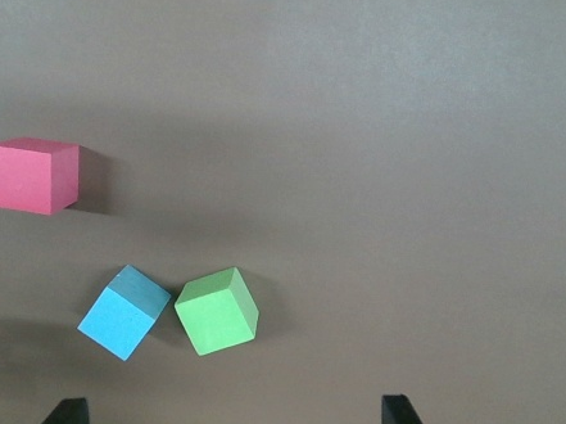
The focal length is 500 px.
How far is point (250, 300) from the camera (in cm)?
52.8
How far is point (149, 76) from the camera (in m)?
0.48
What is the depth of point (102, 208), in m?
0.52
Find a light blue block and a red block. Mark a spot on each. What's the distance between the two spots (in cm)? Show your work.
Light blue block: pixel (123, 314), depth ~ 48.5 cm
Red block: pixel (34, 176), depth ~ 45.4 cm
Offset across the image ~ 15.1 cm
Depth offset = 48.5 - 45.4 = 3.1 cm
Total distance = sqrt(offset across the image**2 + depth offset**2) = sqrt(15.1**2 + 3.1**2) = 15.4 cm
